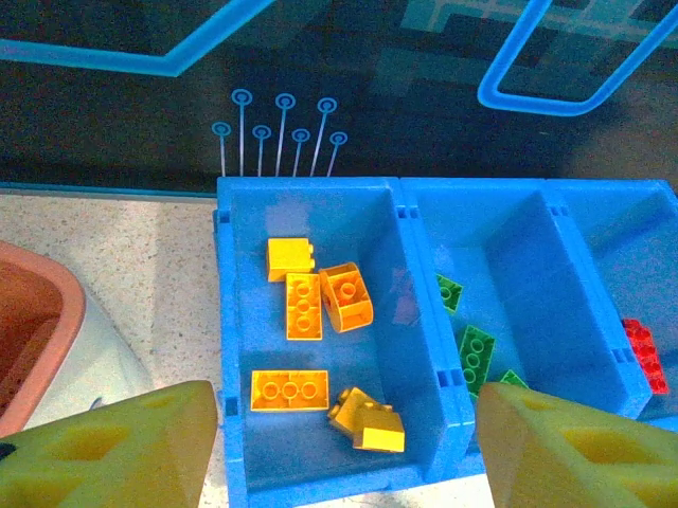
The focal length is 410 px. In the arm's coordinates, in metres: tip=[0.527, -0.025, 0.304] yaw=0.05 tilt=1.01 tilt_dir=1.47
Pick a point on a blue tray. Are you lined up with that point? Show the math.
Blue tray: pixel (288, 459)
Going straight down, the gripper lands at: (265, 463)
Error right in the image ~ 0.019 m
Error up in the image ~ 0.003 m
Image right, in the arm's axes = (cos(yaw), sin(yaw)) = (cos(0.05), sin(0.05)) = (0.999, 0.050)
Image up, in the arm's axes = (-sin(yaw), cos(yaw)) = (-0.050, 0.999)
Move = error right * image right + error up * image up = 0.019 * (0.999, 0.050) + 0.003 * (-0.050, 0.999) = (0.019, 0.004) m
Goal = tip + move = (0.527, -0.025) + (0.019, 0.004) = (0.546, -0.021) m
Length of the move = sqrt(0.019**2 + 0.004**2) = 0.019 m
Lined up (within 0.02 m)? 0.019 < 0.02, so yes
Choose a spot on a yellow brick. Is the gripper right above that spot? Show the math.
Yellow brick: pixel (379, 433)
Going straight down, the gripper lands at: (265, 463)
Error right in the image ~ 0.077 m
Error up in the image ~ 0.018 m
Image right, in the arm's axes = (cos(yaw), sin(yaw)) = (cos(0.05), sin(0.05)) = (0.999, 0.050)
Image up, in the arm's axes = (-sin(yaw), cos(yaw)) = (-0.050, 0.999)
Move = error right * image right + error up * image up = 0.077 * (0.999, 0.050) + 0.018 * (-0.050, 0.999) = (0.076, 0.022) m
Goal = tip + move = (0.527, -0.025) + (0.076, 0.022) = (0.603, -0.003) m
Length of the move = sqrt(0.076**2 + 0.022**2) = 0.079 m
Lined up (within 0.02 m)? 0.079 >= 0.02, so no
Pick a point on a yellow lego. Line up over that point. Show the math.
Yellow lego: pixel (288, 256)
Going straight down, the gripper lands at: (265, 463)
Error right in the image ~ 0.003 m
Error up in the image ~ 0.172 m
Image right, in the arm's axes = (cos(yaw), sin(yaw)) = (cos(0.05), sin(0.05)) = (0.999, 0.050)
Image up, in the arm's axes = (-sin(yaw), cos(yaw)) = (-0.050, 0.999)
Move = error right * image right + error up * image up = 0.003 * (0.999, 0.050) + 0.172 * (-0.050, 0.999) = (-0.006, 0.172) m
Goal = tip + move = (0.527, -0.025) + (-0.006, 0.172) = (0.521, 0.147) m
Length of the move = sqrt((-0.006)**2 + 0.172**2) = 0.172 m
Lined up already (within 0.02 m)? 0.172 >= 0.02, so no
